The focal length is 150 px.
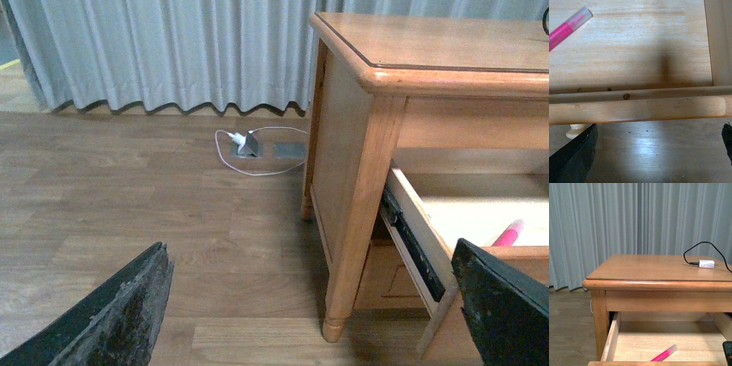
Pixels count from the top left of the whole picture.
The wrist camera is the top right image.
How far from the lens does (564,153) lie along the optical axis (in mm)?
73

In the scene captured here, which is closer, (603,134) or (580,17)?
(580,17)

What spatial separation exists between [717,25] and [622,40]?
12.3 centimetres

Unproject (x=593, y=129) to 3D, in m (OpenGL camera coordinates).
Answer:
(-0.029, -0.024, -0.094)

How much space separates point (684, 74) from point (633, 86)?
6.9 cm

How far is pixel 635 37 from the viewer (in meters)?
0.215

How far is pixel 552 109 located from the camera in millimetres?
101

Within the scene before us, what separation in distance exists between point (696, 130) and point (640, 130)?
0.577ft

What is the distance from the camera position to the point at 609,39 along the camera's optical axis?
0.217 m

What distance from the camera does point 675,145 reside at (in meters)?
0.467

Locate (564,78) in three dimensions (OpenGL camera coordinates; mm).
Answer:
(-104, 18, -211)

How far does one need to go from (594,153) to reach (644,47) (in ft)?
0.516

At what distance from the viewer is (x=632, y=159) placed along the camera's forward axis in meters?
0.471

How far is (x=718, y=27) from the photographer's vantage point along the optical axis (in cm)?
17.4

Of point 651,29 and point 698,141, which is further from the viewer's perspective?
point 698,141

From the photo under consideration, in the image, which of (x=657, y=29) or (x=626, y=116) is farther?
(x=657, y=29)

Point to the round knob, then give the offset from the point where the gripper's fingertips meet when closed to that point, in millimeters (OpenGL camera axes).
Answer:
(576, 131), offset (-79, -19, -63)

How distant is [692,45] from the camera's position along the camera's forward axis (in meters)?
0.207
